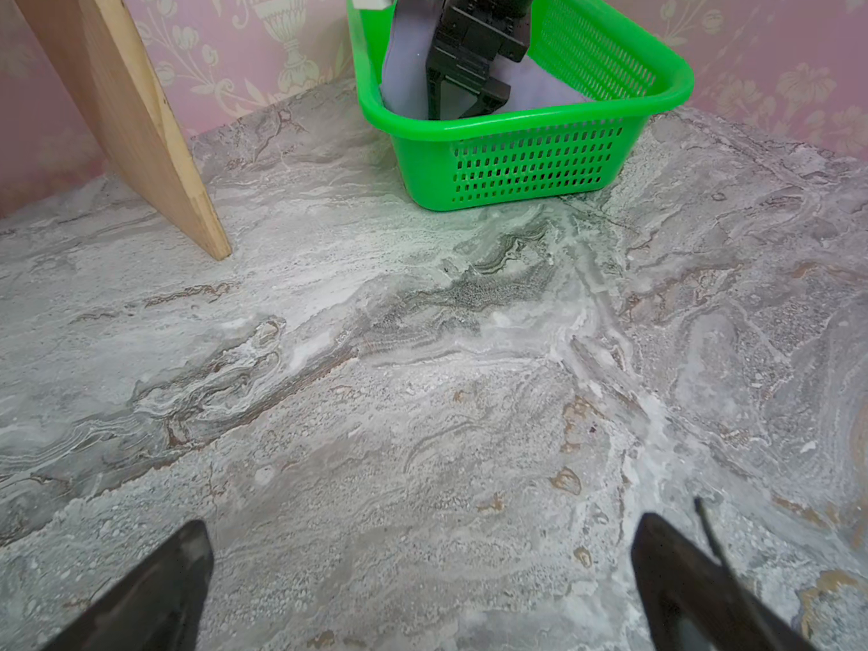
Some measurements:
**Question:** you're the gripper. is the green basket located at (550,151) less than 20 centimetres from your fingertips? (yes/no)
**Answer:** no

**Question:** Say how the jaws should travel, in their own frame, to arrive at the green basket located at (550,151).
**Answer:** right: 10.1 centimetres, up: 2.7 centimetres, forward: 29.2 centimetres

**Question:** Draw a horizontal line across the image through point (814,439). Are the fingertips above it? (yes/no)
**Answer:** no

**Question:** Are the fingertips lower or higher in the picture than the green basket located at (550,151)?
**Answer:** lower

